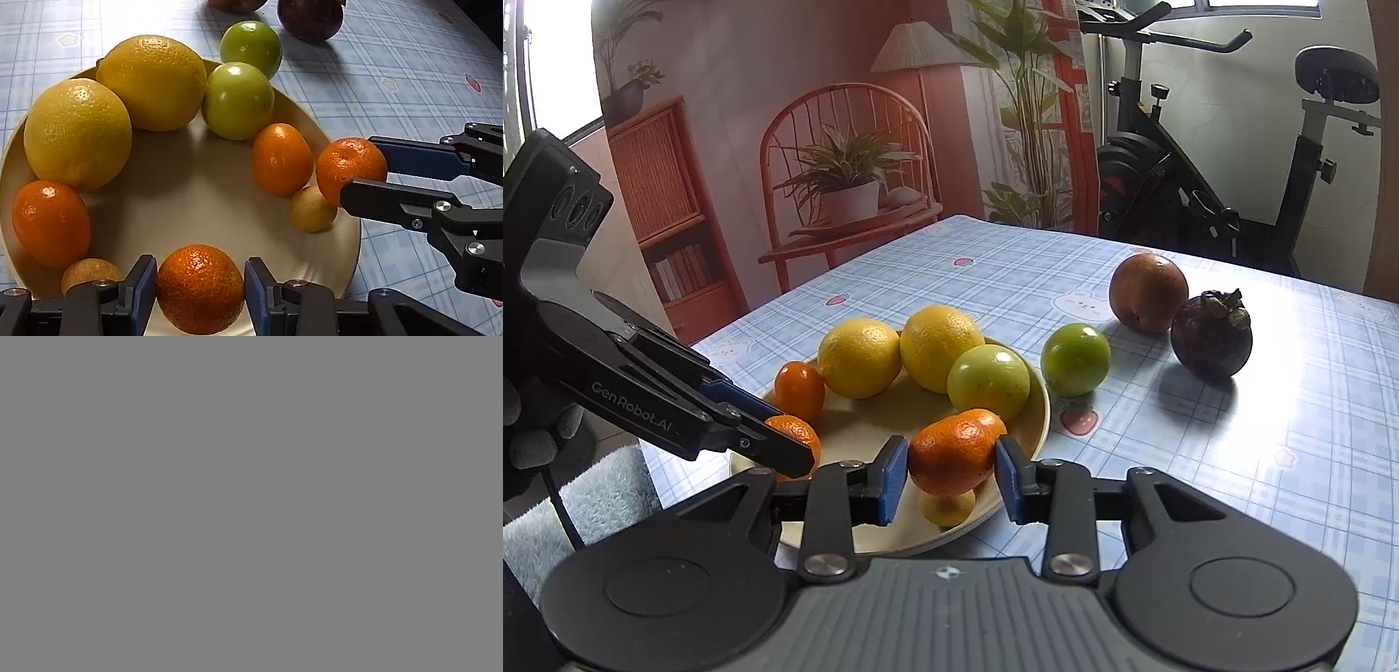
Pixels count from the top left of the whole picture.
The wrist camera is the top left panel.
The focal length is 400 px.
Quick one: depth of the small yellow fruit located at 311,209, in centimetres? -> 21.0 cm
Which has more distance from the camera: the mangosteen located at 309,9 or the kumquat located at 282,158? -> the mangosteen
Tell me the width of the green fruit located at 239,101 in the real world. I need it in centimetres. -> 4.1 cm
